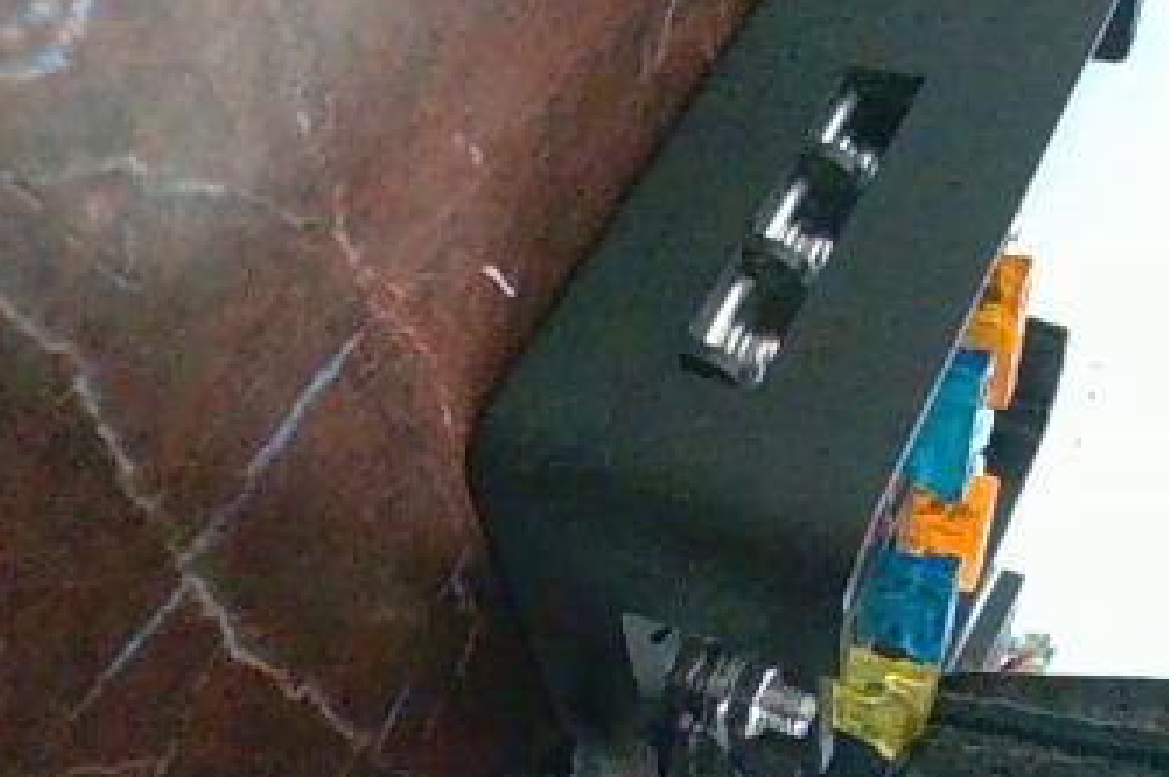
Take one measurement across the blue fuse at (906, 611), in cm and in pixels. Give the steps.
Real size ≈ 1.1 cm
Edges: (899, 650), (918, 554)
Apparent size = √((918 - 899)² + (650 - 554)²) = 98 px
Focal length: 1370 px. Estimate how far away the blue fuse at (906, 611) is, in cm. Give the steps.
Distance = focal length × real size / apparent size = 1370 × 1.1 / 98 = 15.4 cm
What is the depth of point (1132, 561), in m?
0.784
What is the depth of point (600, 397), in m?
0.106
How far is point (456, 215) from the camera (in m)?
0.096
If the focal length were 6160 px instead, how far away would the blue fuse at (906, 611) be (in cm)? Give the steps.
Distance = focal length × real size / apparent size = 6160 × 1.1 / 98 = 69.1 cm
